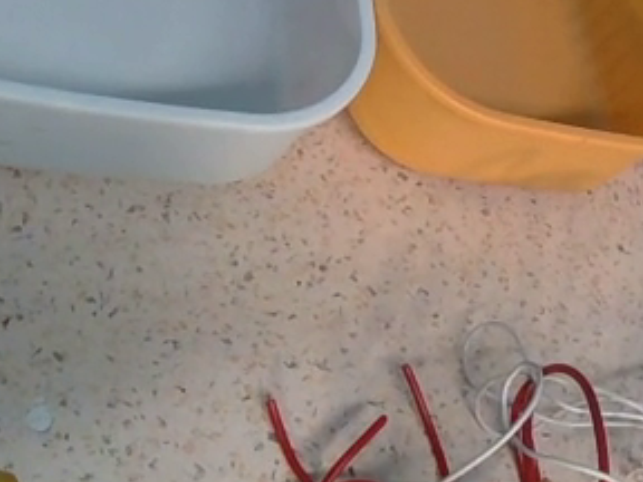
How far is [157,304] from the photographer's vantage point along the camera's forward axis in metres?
0.303

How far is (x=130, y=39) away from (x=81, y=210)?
7.5cm

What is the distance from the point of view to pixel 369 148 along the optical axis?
1.192 ft

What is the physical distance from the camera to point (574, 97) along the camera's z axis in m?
0.417

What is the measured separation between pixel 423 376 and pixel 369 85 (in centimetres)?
11.1

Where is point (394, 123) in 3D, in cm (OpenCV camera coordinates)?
(2.8, -4.5, 33.2)

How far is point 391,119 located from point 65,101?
0.414ft

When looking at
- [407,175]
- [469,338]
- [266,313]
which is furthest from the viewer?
[407,175]

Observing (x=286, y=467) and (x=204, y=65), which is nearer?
(x=286, y=467)

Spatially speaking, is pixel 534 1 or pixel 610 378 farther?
pixel 534 1

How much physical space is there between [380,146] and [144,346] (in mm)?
122

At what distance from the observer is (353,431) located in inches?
12.11

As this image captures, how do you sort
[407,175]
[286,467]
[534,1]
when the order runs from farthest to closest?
[534,1] > [407,175] > [286,467]

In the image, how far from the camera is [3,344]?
282 mm

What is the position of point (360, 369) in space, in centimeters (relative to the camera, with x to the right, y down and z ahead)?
(1.5, 4.6, 31.8)

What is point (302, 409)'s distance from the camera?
1.001 ft

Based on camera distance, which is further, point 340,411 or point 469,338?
point 469,338

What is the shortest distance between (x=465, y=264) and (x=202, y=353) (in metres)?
0.115

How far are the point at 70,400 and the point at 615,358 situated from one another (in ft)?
0.710

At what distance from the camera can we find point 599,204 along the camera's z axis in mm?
397

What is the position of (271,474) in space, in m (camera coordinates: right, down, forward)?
(-0.015, 0.076, 0.292)

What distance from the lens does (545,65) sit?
419mm

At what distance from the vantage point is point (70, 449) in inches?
10.85
